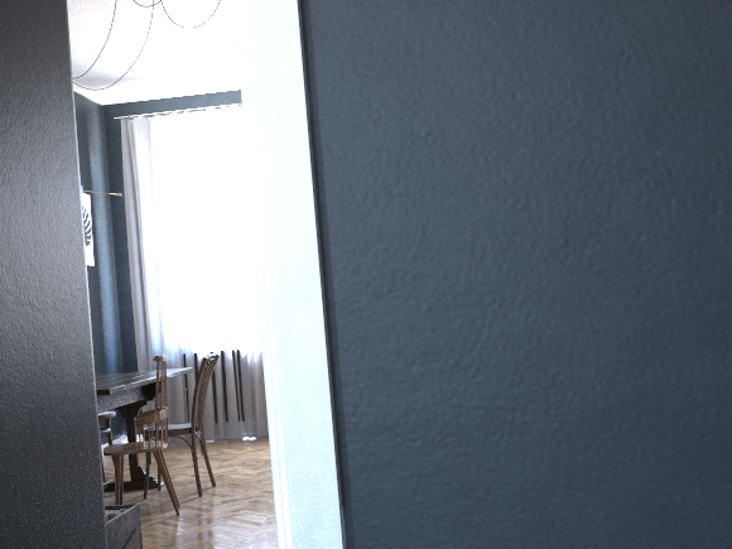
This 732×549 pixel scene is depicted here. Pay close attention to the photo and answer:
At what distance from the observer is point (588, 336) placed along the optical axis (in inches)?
63.3

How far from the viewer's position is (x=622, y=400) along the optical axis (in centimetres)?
160

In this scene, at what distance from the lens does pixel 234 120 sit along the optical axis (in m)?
9.28

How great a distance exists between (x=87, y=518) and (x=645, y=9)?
273 centimetres

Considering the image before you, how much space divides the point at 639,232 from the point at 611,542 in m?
0.44

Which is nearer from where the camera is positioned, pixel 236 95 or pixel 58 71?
pixel 58 71

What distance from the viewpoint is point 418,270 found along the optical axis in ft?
5.37

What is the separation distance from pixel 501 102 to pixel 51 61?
2.46 m

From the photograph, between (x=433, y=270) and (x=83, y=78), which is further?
(x=83, y=78)

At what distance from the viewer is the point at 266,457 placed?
8.01 metres

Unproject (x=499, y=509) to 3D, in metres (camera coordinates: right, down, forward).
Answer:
(0.19, 0.34, 1.62)

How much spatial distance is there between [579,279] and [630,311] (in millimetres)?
82

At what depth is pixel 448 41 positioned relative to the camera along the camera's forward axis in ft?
5.37

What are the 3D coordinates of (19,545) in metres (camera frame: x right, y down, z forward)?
(-0.98, 0.77, 3.14)

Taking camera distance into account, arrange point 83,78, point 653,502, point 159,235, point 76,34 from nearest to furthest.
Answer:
point 653,502 → point 76,34 → point 83,78 → point 159,235

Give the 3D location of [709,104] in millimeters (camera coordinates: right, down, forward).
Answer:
(483, -240, 1595)

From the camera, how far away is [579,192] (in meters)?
1.61

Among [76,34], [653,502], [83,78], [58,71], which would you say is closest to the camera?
[653,502]

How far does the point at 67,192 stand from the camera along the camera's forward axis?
12.3 ft

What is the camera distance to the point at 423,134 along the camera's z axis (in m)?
1.64

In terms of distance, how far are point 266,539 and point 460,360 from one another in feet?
12.3

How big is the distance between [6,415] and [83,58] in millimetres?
5452

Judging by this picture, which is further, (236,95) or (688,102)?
(236,95)
